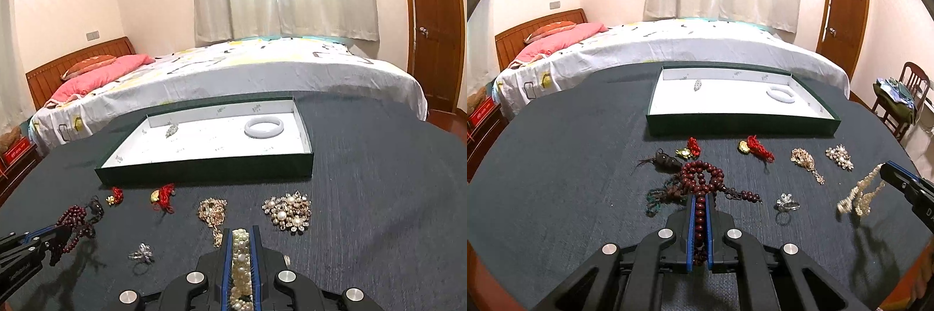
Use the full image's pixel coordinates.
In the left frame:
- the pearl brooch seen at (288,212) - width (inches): 1.7
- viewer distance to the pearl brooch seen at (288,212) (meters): 0.214
